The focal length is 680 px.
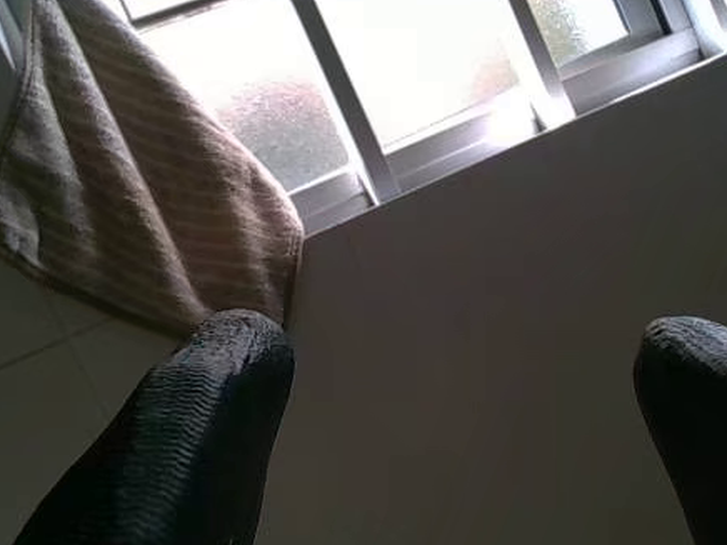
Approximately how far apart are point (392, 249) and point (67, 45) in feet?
0.820

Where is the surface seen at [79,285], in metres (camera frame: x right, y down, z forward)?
(-0.171, 0.008, 0.426)

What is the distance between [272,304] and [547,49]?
32.1cm

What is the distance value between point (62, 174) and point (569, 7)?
464 millimetres

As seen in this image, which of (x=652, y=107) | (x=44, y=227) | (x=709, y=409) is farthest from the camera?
(x=652, y=107)

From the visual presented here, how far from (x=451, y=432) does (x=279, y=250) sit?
173 mm

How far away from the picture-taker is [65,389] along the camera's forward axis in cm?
43.7

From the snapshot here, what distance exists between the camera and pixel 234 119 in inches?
20.92

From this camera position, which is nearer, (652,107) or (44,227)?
(44,227)

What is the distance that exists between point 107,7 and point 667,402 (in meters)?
0.486

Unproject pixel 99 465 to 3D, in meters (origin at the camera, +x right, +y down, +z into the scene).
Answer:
(-0.024, 0.018, 0.065)

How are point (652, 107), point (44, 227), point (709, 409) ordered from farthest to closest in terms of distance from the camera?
point (652, 107)
point (44, 227)
point (709, 409)

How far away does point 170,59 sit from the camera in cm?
52.5

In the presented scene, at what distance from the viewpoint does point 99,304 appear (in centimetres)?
43.0

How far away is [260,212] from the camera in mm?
461

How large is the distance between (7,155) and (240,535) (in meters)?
0.409

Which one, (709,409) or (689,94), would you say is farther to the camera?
(689,94)

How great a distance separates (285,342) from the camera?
0.328ft

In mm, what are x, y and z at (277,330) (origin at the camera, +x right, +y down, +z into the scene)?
(-12, 8, 98)

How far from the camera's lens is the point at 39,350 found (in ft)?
1.428

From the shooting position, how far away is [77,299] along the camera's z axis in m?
0.427

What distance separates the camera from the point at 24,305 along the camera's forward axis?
1.421 ft

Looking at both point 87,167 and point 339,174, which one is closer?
point 87,167
